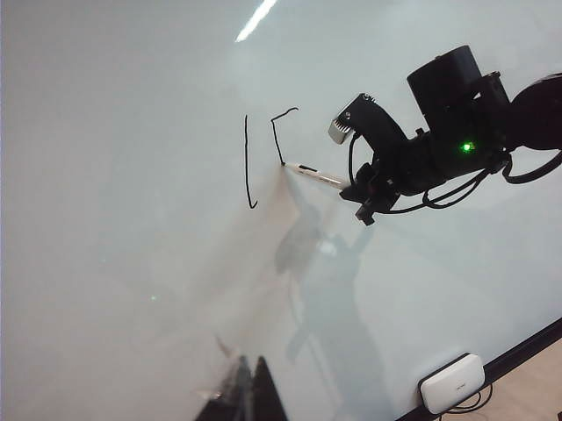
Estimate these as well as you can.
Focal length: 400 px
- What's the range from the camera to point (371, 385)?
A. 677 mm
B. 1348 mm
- A
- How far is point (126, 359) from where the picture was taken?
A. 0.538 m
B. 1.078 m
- A
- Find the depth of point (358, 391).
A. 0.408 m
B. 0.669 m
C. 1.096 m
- B
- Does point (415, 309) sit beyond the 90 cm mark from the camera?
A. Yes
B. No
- B
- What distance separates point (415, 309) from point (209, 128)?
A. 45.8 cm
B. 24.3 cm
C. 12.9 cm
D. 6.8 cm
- A
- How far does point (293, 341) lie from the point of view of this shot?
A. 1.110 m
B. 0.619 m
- B
